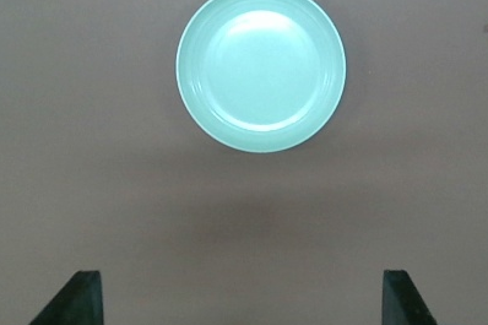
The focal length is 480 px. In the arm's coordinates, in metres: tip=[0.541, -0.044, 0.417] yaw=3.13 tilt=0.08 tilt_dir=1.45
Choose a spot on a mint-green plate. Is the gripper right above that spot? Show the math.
Mint-green plate: pixel (260, 53)
Spot straight below the gripper: (267, 96)
Gap right in the image ≈ -0.008 m
Gap up in the image ≈ 0.052 m
Image right, in the arm's axes = (cos(yaw), sin(yaw)) = (cos(3.13), sin(3.13)) = (-1.000, 0.012)
Image up, in the arm's axes = (-sin(yaw), cos(yaw)) = (-0.012, -1.000)
Move = gap right × image right + gap up × image up = -0.008 × (-1.000, 0.012) + 0.052 × (-0.012, -1.000) = (0.007, -0.052) m
New position = tip + move = (0.541, -0.044) + (0.007, -0.052) = (0.548, -0.096) m
Length of the move = √(0.007² + (-0.052)²) = 0.052 m
Lined up (within 0.02 m)? 0.052 ≥ 0.02, so no
